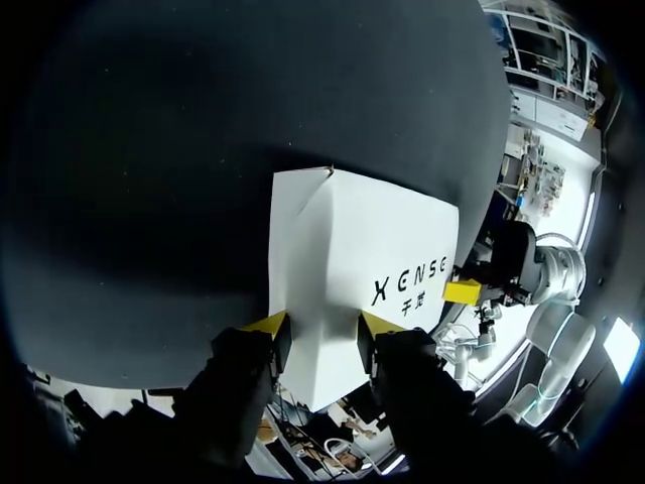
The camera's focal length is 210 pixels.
As for pixel (487, 160) and pixel (326, 92), the farther away is pixel (487, 160).
Ranking pixel (472, 321) and pixel (242, 252) by depth, the farther comes out as pixel (472, 321).
The distance from pixel (360, 234) to pixel (472, 321) is 435.9 centimetres.
